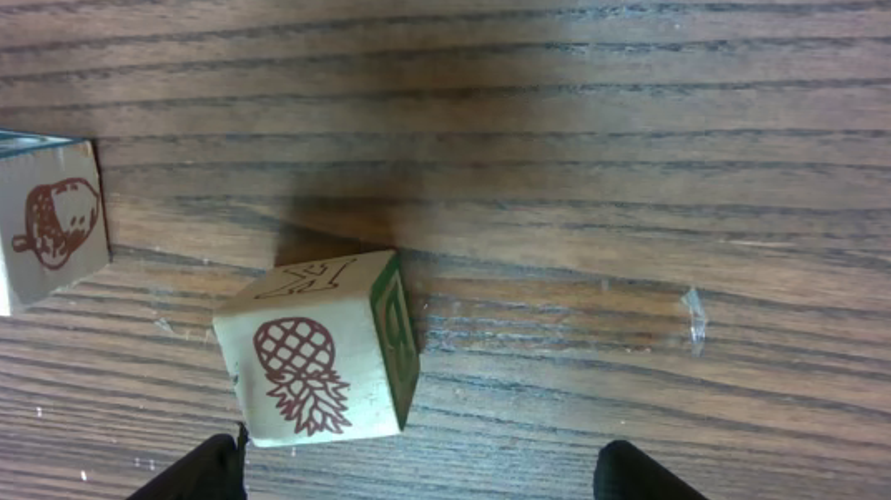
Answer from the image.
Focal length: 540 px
Work out how far the cube at (315, 331) is from the camera's viewpoint.
[A] 9.6 cm
[B] 20.8 cm
Answer: A
From the wrist cam's point of view, where is the cube at (315, 331) relative to the gripper's aim, horizontally and vertically?
[A] right: 2.1 cm; up: 2.1 cm
[B] right: 2.1 cm; down: 2.1 cm
[C] left: 2.1 cm; down: 2.1 cm
[D] left: 2.1 cm; up: 2.1 cm
Answer: D
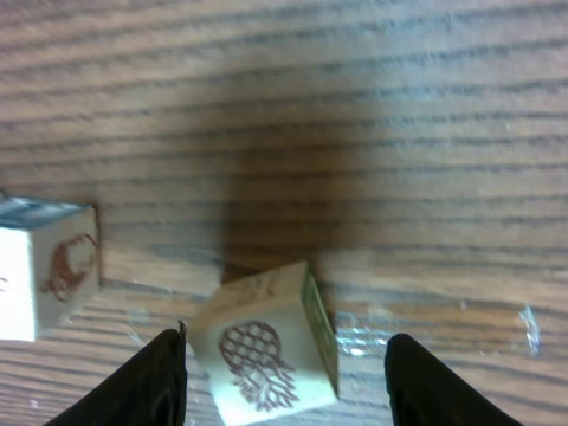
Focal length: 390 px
Work out how far the cube at (8, 249) is from the camera's viewpoint.
[A] 39.0 cm
[B] 19.0 cm
[C] 4.5 cm
[D] 9.3 cm
Answer: D
From the wrist cam's point of view, where is the cube at (8, 249) relative to the gripper's aim, horizontally and vertically?
[A] left: 7.0 cm; up: 2.4 cm
[B] right: 7.0 cm; up: 2.4 cm
[C] left: 7.0 cm; down: 2.4 cm
[D] right: 7.0 cm; down: 2.4 cm
Answer: A
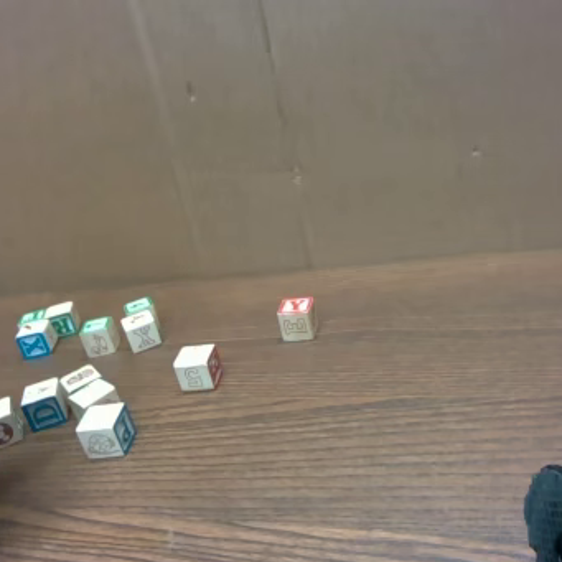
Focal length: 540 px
Work out how far the hammer-print cube at (297, 313) is from the camera's viewpoint.
[A] 94.0 cm
[B] 13.7 cm
[C] 49.5 cm
[D] 26.0 cm
Answer: C
